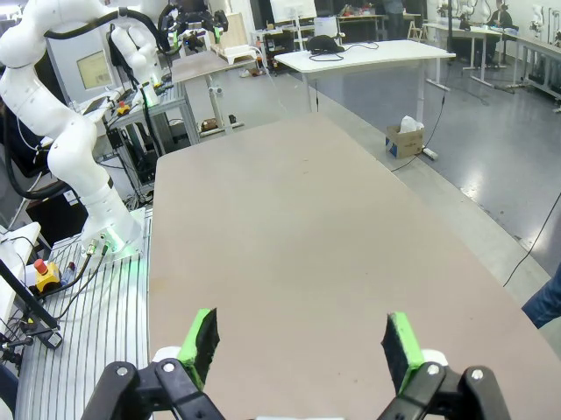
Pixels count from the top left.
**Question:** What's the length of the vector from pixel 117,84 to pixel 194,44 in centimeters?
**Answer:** Approximately 109 centimeters

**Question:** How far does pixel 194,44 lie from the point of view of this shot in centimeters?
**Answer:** Approximately 215 centimeters

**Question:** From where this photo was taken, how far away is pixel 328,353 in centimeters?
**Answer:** Approximately 43 centimeters

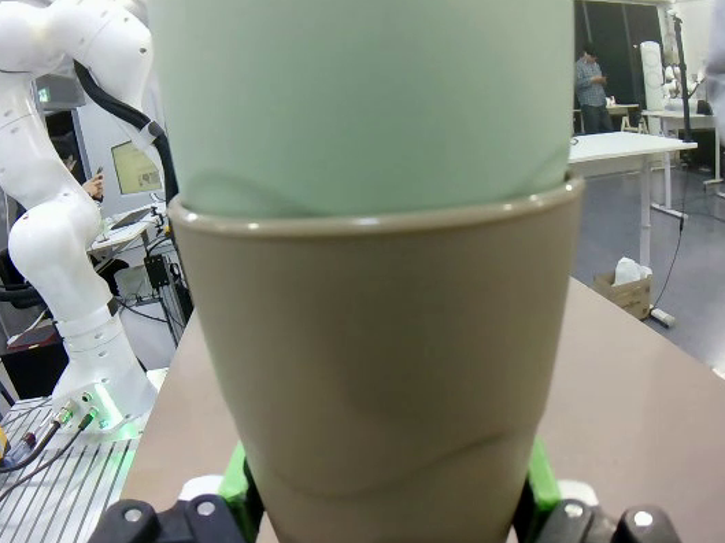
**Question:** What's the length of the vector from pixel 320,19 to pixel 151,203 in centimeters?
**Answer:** Approximately 342 centimeters

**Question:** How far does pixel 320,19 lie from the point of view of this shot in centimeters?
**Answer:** Approximately 5 centimeters

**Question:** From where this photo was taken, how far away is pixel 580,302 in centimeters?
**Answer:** Approximately 63 centimeters

